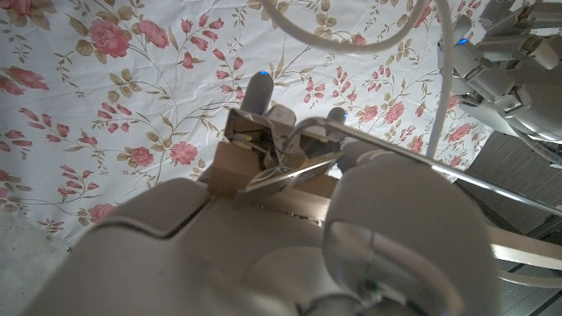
depth reading for pixel (459, 158): 87.0 centimeters
nearer the camera, pixel (190, 25) or pixel (155, 117): pixel (190, 25)
depth reading for pixel (328, 59): 43.1 centimeters
